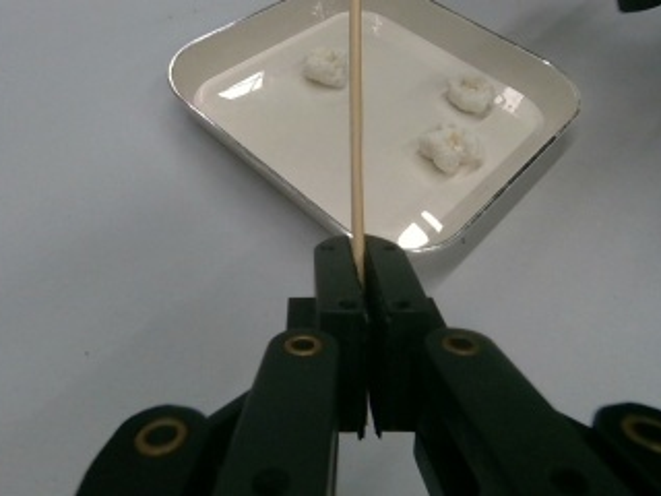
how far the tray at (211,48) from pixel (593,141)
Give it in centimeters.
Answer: 19.1 cm
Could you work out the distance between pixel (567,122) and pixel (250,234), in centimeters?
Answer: 14.6 cm
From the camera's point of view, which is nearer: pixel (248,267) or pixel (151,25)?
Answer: pixel (248,267)
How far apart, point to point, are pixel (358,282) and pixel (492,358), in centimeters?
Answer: 2.9 cm
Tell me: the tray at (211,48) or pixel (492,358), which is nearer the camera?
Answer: pixel (492,358)
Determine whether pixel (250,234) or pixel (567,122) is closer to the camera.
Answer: pixel (250,234)
